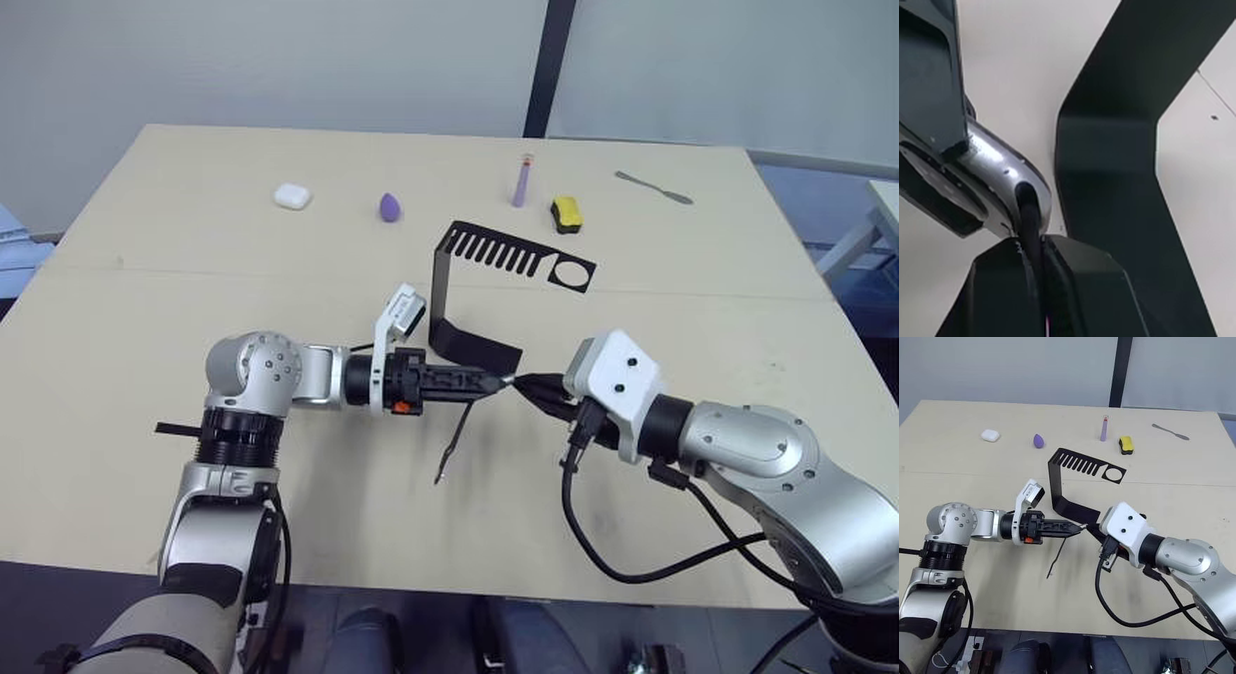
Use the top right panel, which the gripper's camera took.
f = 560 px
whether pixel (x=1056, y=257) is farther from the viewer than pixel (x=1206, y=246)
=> Nope.
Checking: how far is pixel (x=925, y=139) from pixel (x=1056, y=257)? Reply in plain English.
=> I get 2.6 centimetres.
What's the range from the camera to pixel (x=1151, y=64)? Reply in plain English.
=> The camera is 24.0 centimetres from pixel (x=1151, y=64).
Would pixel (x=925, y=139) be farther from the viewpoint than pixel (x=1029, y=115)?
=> Nope.
